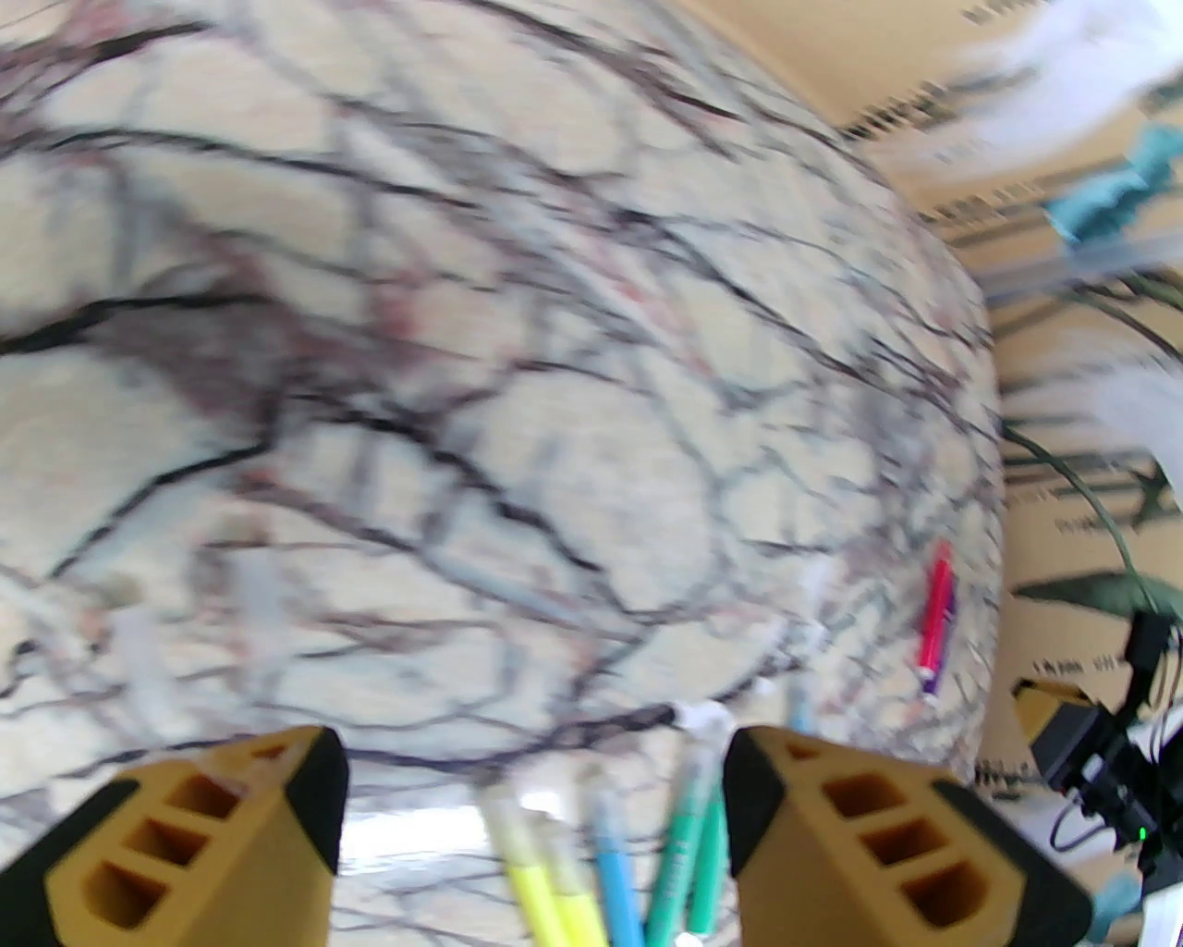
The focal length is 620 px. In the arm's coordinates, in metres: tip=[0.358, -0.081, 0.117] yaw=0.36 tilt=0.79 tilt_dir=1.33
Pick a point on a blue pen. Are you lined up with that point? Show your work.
Blue pen: at (622, 912)
Going straight down, the gripper lands at: (334, 644)
Error right in the picture ≈ 0.118 m
Error up in the picture ≈ -0.142 m
Picture right, in the arm's axes = (cos(yaw), sin(yaw)) = (cos(0.36), sin(0.36)) = (0.936, 0.352)
Picture up, in the arm's axes = (-sin(yaw), cos(yaw)) = (-0.352, 0.936)
Move = error right × picture right + error up × picture up = 0.118 × (0.936, 0.352) + (-0.142) × (-0.352, 0.936) = (0.160, -0.091) m
Target = tip + move = (0.358, -0.081) + (0.160, -0.091) = (0.518, -0.172) m
Distance to move = √(0.160² + (-0.091)²) = 0.184 m
Lined up (within 0.02 m)? 0.184 ≥ 0.02, so no
